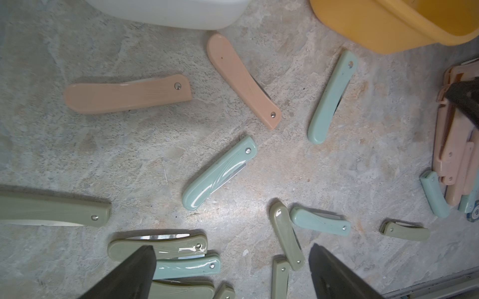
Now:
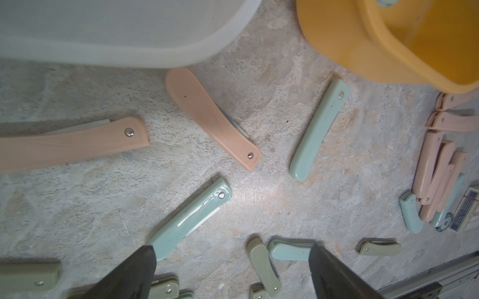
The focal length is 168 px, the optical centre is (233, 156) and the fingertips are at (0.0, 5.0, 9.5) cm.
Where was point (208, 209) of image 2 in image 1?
[236, 164]
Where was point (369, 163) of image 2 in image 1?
[384, 135]
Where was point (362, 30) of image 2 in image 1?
out of view
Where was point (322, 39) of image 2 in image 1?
[331, 11]
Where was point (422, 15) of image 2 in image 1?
out of view
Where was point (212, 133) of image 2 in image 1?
[242, 92]
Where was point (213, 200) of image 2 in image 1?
[241, 155]
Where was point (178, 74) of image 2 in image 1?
[217, 39]
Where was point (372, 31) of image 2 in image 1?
out of view
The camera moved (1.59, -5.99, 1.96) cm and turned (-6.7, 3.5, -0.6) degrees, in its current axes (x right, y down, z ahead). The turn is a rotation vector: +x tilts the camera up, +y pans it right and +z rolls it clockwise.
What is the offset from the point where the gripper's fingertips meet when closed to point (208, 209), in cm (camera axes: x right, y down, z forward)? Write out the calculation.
Match in image 1: (236, 164)
Lens distortion: small
With the camera's turn undone = (236, 164) rotated by (6.7, -3.5, 0.6) degrees = (226, 144)
Shift in y = 144 − 209 = -65 px
Pixels from centre = 144 − 156 = -12 px
Depth = (focal length × move down − pixels from centre × move ahead) ÷ shift = (168 × (-5.99) − (-12) × 1.96) ÷ (-65) = (-1006.32 − (-23.52)) ÷ (-65) = -982.8 ÷ (-65) = 15.1 cm
Right of the camera ≈ -2.3 cm
Down from the camera ≈ 4.5 cm
From the fingertips = (right, down, depth) − fingertips = (-2.3, 4.5, 15.1) − (0.0, 5.0, 9.5) = (-2.3, -0.5, 5.6) cm
Between the fingers? no
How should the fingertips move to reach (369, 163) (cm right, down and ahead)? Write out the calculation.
Match in image 1: (384, 135)
Lens distortion: small
With the camera's turn undone = (384, 135) rotated by (6.7, -3.5, 0.6) degrees = (369, 118)
Shift in y = 118 − 163 = -45 px
Pixels from centre = 118 − 156 = -38 px
Depth = (focal length × move down − pixels from centre × move ahead) ÷ shift = (168 × (-5.99) − (-38) × 1.96) ÷ (-45) = (-1006.32 − (-74.48)) ÷ (-45) = -931.84 ÷ (-45) = 20.7 cm
Right of the camera = (x − centre x) × depth ÷ focal length = (369 − 233) × 20.7 ÷ 168 = 16.8 cm
Down from the camera = (y − centre y) × depth ÷ focal length = (163 − 156) × 20.7 ÷ 168 = 0.9 cm
From the fingertips = (right, down, depth) − fingertips = (16.8, 0.9, 20.7) − (0.0, 5.0, 9.5) = (16.8, -4.1, 11.2) cm
Between the fingers? no
